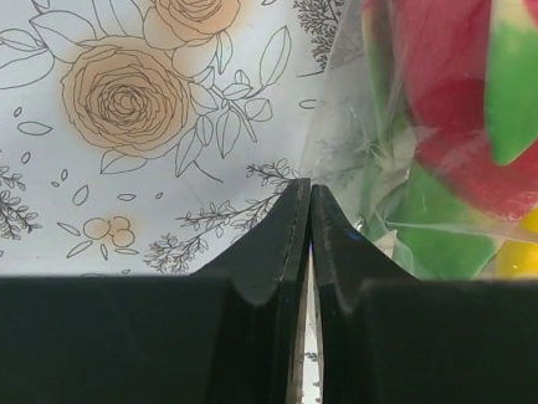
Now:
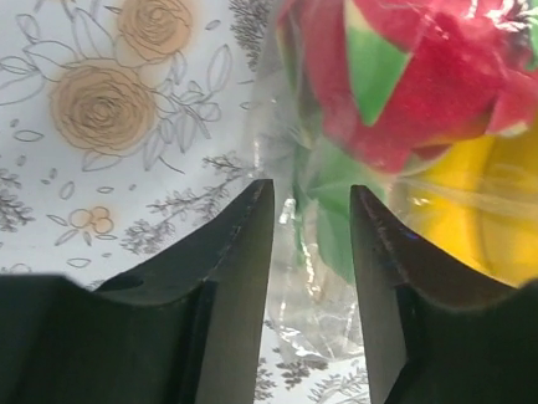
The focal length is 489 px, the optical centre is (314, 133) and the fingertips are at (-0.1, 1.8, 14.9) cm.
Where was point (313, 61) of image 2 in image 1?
[419, 63]
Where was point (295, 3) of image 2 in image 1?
out of view
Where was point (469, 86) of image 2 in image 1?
out of view
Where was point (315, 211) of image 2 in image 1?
[392, 245]
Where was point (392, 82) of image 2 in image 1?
out of view
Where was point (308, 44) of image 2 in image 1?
[415, 38]
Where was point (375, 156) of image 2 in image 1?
[490, 197]
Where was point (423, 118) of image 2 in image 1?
out of view
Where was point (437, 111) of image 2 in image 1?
out of view
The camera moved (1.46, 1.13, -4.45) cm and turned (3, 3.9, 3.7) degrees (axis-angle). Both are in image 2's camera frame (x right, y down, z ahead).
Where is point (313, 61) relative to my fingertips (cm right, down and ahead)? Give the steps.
Same point in image 1: (419, 63)
Lens distortion: small
Corrected for the turn = (419, 63) rotated by (-3, -3.9, -3.7) degrees = (380, 84)
Shift in x = 380 - 313 = 67 px
Pixels from centre = 380 - 314 = 66 px
Depth = (focal length * move right - pixels from centre * move ahead) / shift = (489 * 1.46 - 66 * (-4.45)) / 67 = (713.94 - (-293.7)) / 67 = 1007.64 / 67 = 15.0 cm
Right of the camera = (x - centre x) * depth / focal length = (313 - 314) * 15.0 / 489 = 0.0 cm
Down from the camera = (y - centre y) * depth / focal length = (61 - 133) * 15.0 / 489 = -2.2 cm
From the fingertips = (right, down, depth) - fingertips = (0.0, -2.2, 15.0) - (-0.1, 1.8, 14.9) = (0.1, -4.0, 0.1) cm
Is that point where the fingertips would close? no
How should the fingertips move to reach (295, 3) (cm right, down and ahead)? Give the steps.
Same point in image 1: out of view, so can't triangulate
Estimated depth ≈ 15.3 cm
Right of the camera = (x - centre x) * depth / focal length = (295 - 314) * 15.3 / 489 = -0.6 cm
Down from the camera = (y - centre y) * depth / focal length = (3 - 133) * 15.3 / 489 = -4.1 cm
From the fingertips = (right, down, depth) - fingertips = (-0.6, -4.1, 15.3) - (-0.1, 1.8, 14.9) = (-0.5, -5.9, 0.4) cm
Is that point where the fingertips would close? no
